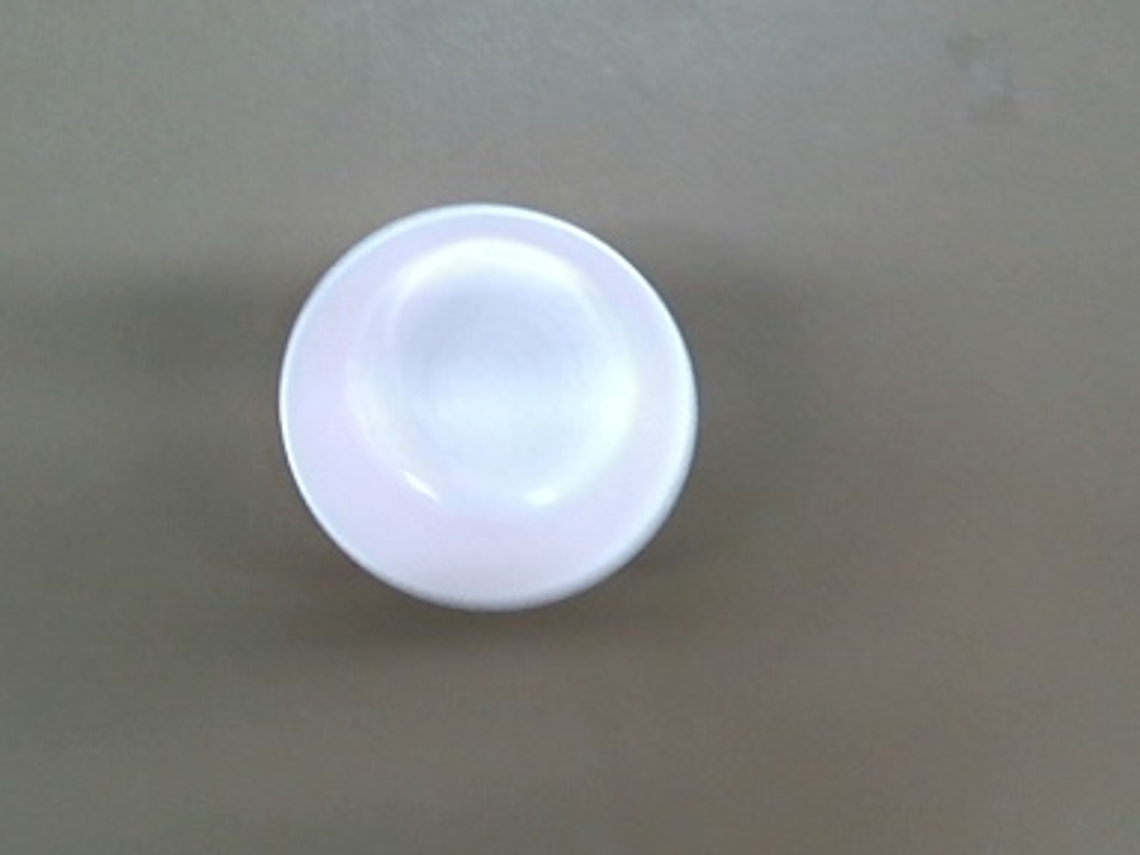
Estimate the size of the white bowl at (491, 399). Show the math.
Actual span ≈ 12.6 cm
Edge pixels: (280, 406), (696, 406)
Apparent span = 696 - 280 = 416 px
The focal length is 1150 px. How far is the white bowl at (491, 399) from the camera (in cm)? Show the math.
Depth = focal length × actual span / apparent span = 1150 × 12.6 / 416 = 34.8 cm
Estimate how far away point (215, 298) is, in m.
0.368
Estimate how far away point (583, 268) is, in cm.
36.4
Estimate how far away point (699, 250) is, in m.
0.379
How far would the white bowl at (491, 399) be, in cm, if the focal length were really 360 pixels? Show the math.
Depth = focal length × actual span / apparent span = 360 × 12.6 / 416 = 10.9 cm
